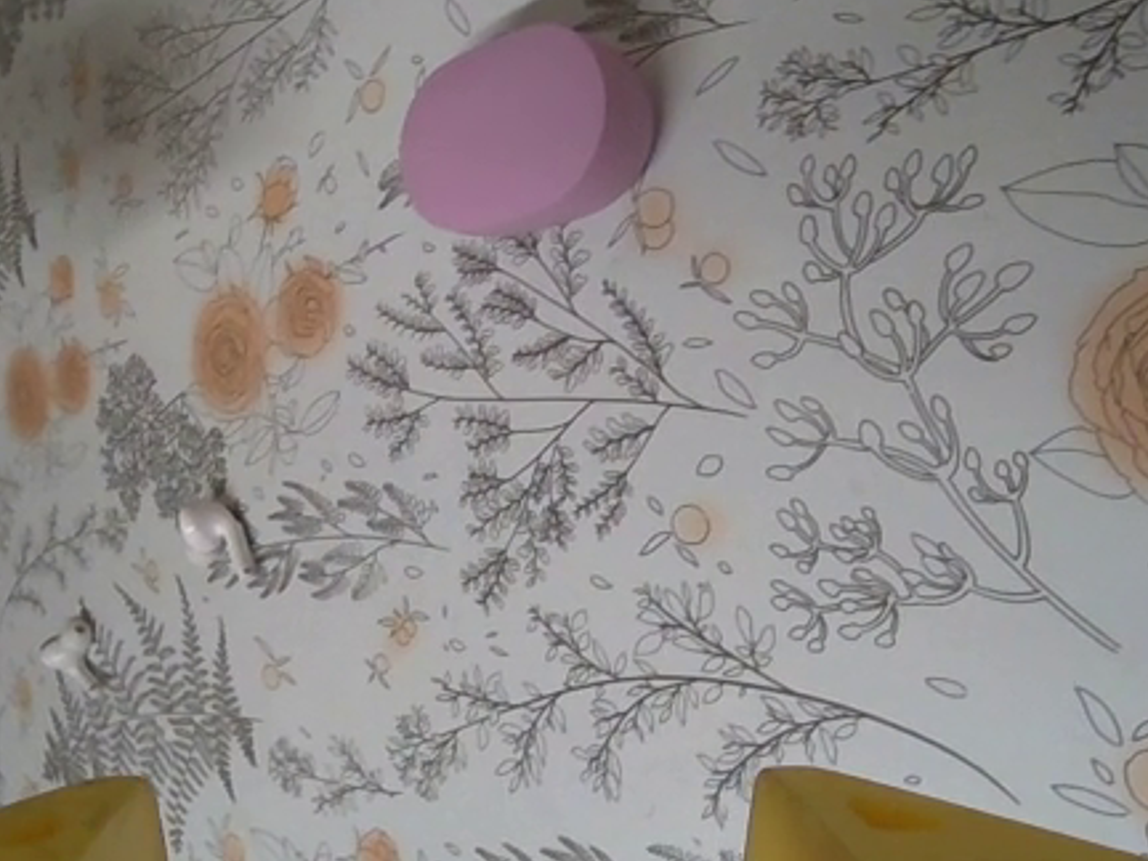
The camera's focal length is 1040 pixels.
approx. length of the pink charging case ... 6.0 centimetres.
grip width for the pink charging case ... 4.2 centimetres.
the pink charging case observed depth ... 22.0 centimetres.
